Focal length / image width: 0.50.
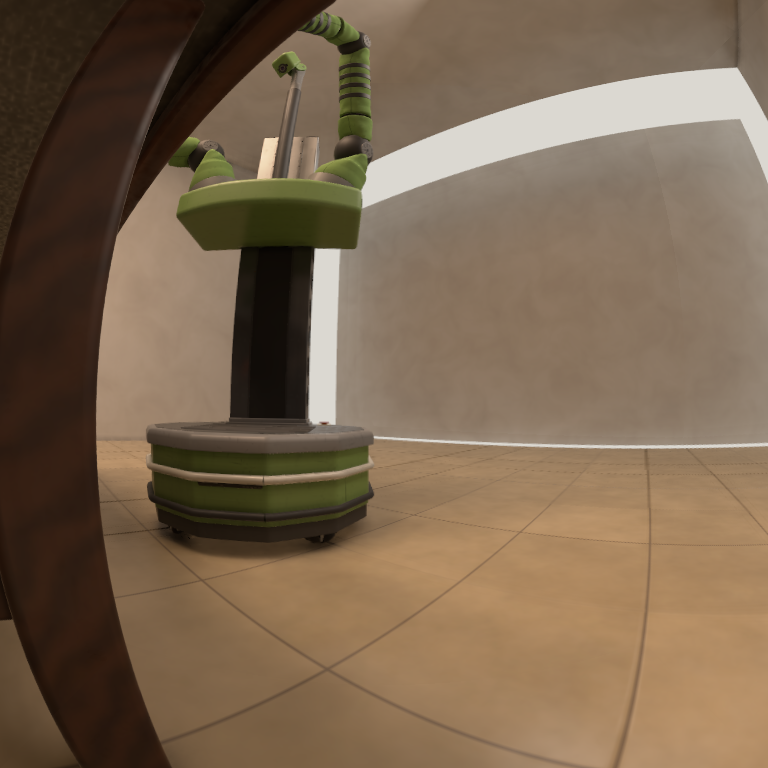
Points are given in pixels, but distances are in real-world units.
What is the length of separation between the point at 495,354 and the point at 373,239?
86.75 inches

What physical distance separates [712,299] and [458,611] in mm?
3259

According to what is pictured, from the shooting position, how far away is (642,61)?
1.716m

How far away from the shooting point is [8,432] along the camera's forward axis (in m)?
0.124

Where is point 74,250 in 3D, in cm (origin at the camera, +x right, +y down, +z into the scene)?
(-16.8, -7.3, 15.2)

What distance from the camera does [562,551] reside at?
0.717 metres

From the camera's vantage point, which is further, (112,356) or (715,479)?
(112,356)

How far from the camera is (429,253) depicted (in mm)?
4035

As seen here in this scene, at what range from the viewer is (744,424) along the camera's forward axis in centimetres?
205.1

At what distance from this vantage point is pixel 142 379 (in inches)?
111.28

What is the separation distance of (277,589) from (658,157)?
4110 millimetres

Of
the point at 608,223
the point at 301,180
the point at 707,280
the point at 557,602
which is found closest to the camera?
the point at 557,602

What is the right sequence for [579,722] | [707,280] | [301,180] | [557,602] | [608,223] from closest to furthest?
1. [579,722]
2. [557,602]
3. [301,180]
4. [707,280]
5. [608,223]

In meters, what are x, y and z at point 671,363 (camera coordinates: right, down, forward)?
(2.322, -0.166, 2.490)

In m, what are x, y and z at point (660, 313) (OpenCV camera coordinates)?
(2.279, -0.581, 2.554)

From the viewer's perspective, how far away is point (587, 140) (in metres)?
2.893

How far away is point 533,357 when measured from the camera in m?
3.273

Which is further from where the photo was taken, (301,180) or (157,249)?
(157,249)

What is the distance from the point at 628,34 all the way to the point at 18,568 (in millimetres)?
3538

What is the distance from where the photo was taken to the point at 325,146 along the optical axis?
3.344m

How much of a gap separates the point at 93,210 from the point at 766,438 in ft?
11.980

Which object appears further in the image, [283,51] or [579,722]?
[283,51]

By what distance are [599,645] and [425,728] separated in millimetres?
260
